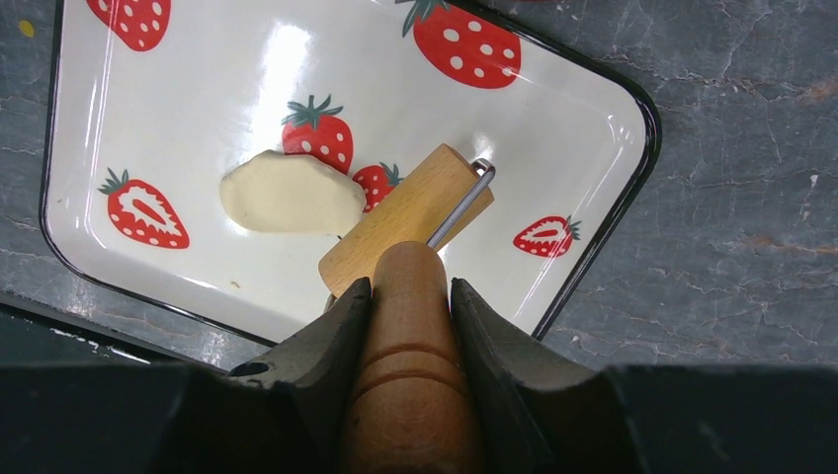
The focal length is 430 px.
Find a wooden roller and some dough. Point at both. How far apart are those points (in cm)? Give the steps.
Wooden roller: at (405, 219), depth ≈ 21.5 cm
Dough: at (287, 195), depth ≈ 28.7 cm
Gap in the image plane ≈ 8.4 cm
Depth gap = 28.7 − 21.5 = 7.2 cm
Straight-line distance = √(gap in the image plane² + depth gap²) = √(8.4² + 7.2²) = 11.1 cm
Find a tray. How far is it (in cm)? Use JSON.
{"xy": [182, 74], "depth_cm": 26.5}
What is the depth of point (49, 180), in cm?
29.3
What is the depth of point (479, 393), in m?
0.093
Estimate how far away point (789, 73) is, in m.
0.254
